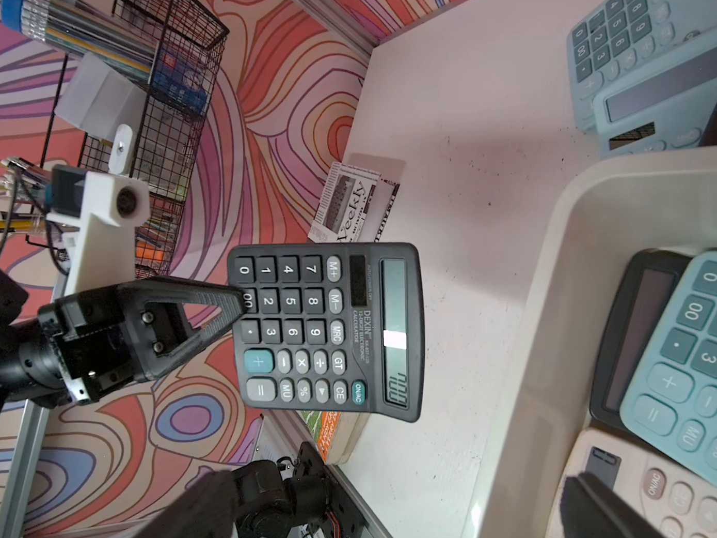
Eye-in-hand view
1. Q: lateral offset of the black calculator at pixel 330,327 from the end effector's fingertips. (Unit: centimetres)
Something like 5.8 cm left.
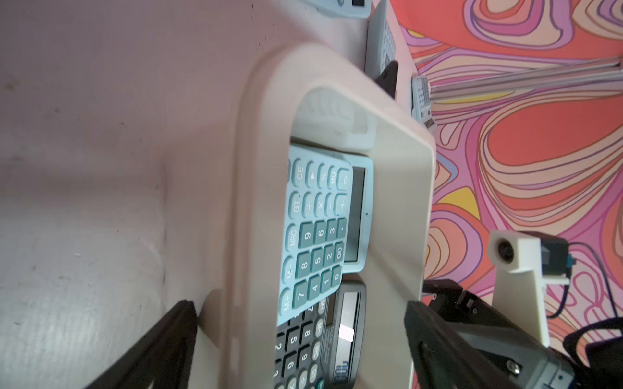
2. Q: lateral offset of the light blue calculator at pixel 329,195 from the end effector's fingertips. (Unit: centimetres)
Something like 1.3 cm right.
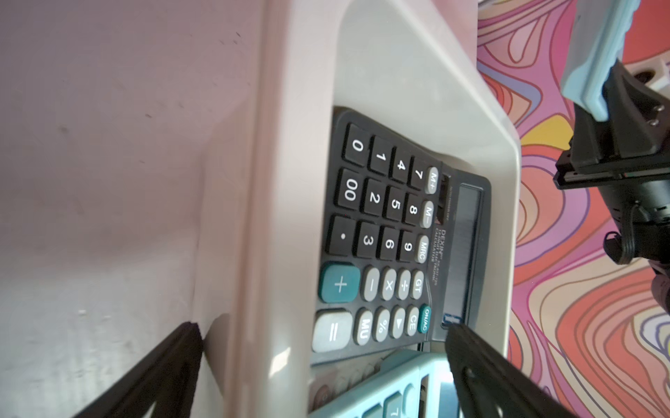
3. Q: lateral offset of the light blue calculator at pixel 385,391 from the end effector's fingertips. (Unit: centimetres)
Something like 2.9 cm right.
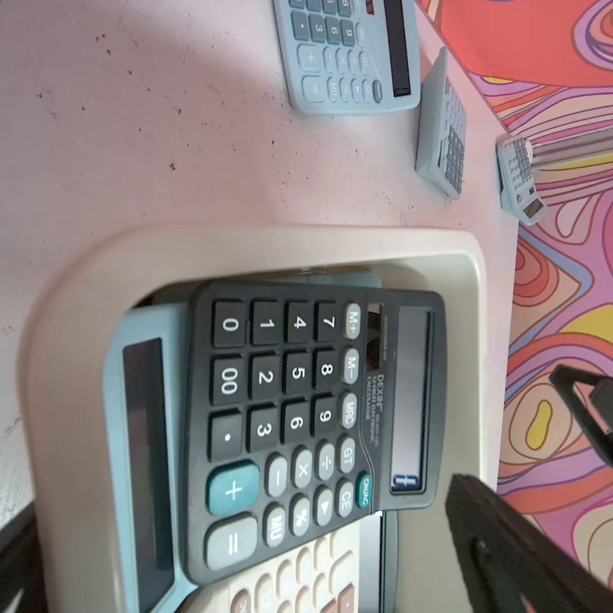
4. Q: lateral offset of the grey-blue calculator at pixel 351,52 from the end effector's fingertips. (Unit: centimetres)
Something like 5.7 cm right.
